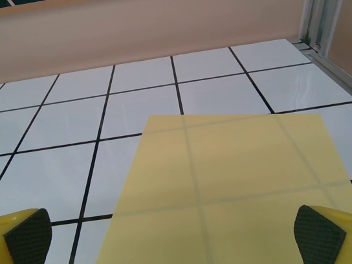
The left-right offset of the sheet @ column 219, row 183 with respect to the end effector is 4.3 cm to the right.
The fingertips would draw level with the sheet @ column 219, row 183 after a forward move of 11.0 cm.
